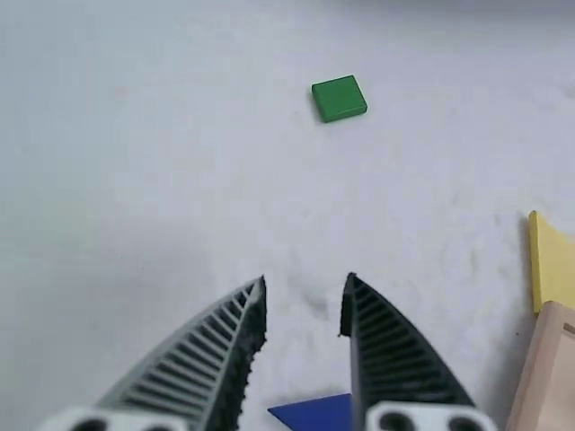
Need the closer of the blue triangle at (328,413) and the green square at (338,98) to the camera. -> the blue triangle
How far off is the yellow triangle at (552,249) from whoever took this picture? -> 25.2 centimetres
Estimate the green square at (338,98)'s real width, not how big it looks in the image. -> 3.6 centimetres
